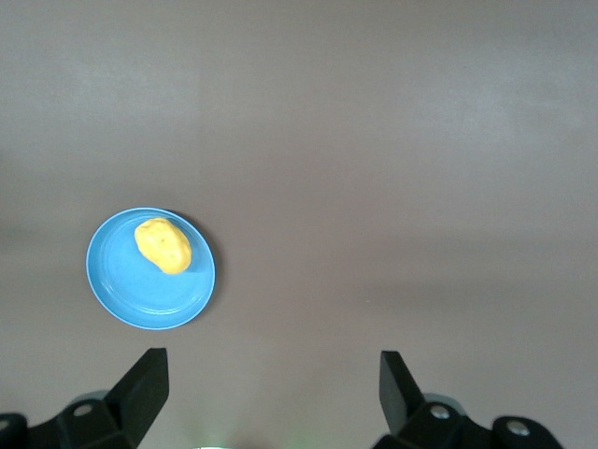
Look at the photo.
[request] With the gripper at the image centre, which of its sides is less likely to bump the lumpy yellow potato, right or left?
[reply] right
[request] Of two statements, 'the lumpy yellow potato is left of the centre' and 'the lumpy yellow potato is right of the centre', which is true, the first or the second?
[reply] the first
